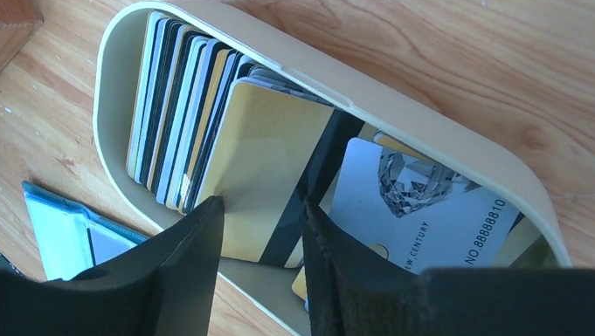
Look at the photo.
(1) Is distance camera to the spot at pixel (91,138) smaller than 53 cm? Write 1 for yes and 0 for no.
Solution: 1
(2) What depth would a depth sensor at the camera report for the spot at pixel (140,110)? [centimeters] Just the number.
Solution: 16.0
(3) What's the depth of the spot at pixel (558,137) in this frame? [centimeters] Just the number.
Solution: 13.0
